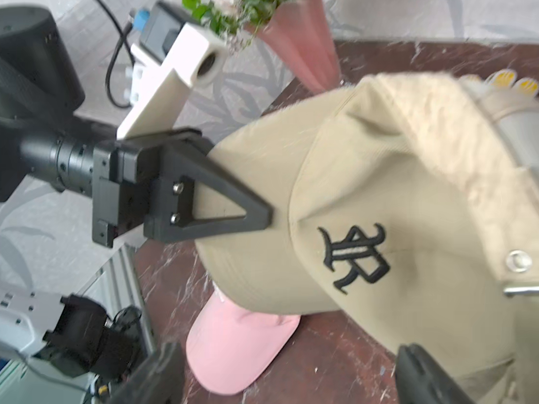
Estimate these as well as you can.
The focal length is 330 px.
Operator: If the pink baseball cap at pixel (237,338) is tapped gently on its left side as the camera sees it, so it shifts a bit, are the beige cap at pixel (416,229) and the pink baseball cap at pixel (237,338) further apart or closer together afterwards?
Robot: closer together
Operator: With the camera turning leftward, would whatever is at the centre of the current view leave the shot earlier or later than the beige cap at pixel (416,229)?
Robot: later
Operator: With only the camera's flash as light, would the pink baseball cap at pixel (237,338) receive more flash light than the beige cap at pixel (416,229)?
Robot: no
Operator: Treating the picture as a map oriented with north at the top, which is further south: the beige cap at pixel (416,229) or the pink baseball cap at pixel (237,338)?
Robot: the pink baseball cap
